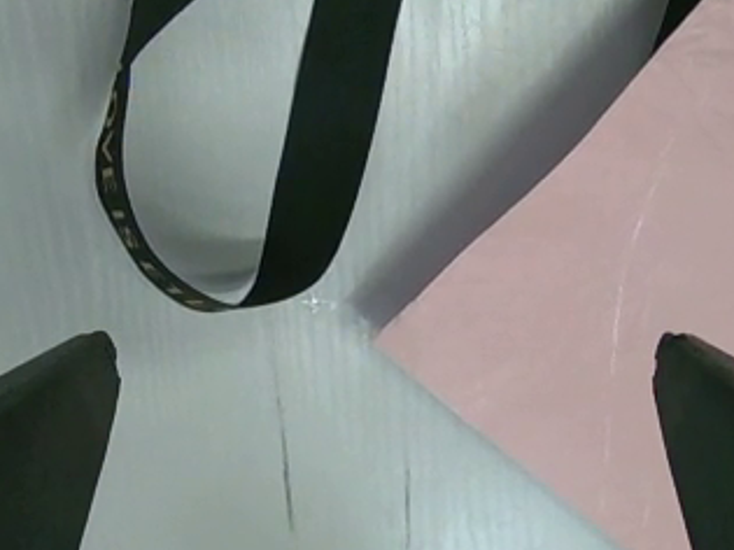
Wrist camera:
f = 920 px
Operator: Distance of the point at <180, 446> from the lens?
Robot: The depth is 27.4 cm.
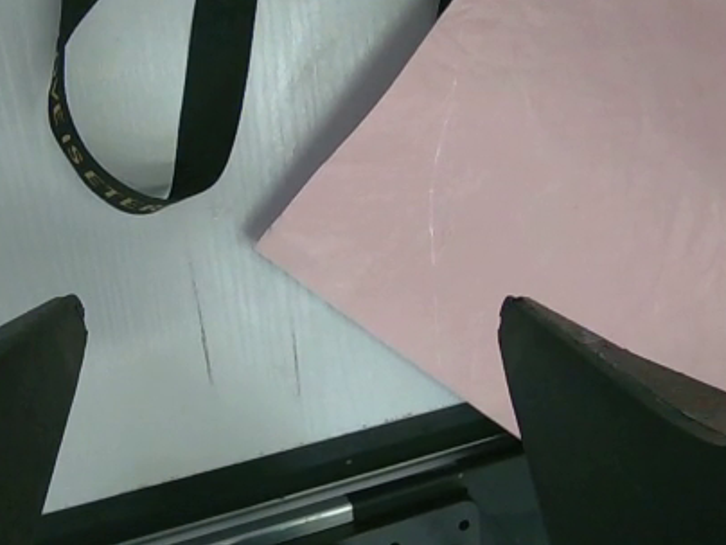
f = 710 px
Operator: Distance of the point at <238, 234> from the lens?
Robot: The depth is 28.9 cm.
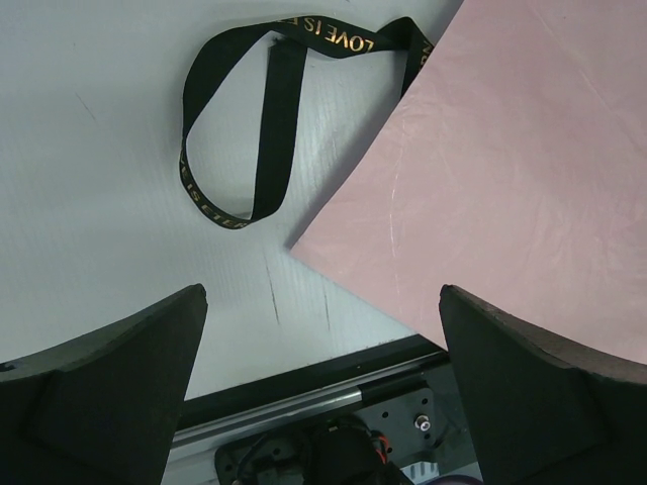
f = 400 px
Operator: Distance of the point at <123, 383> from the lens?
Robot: The depth is 8.7 cm.
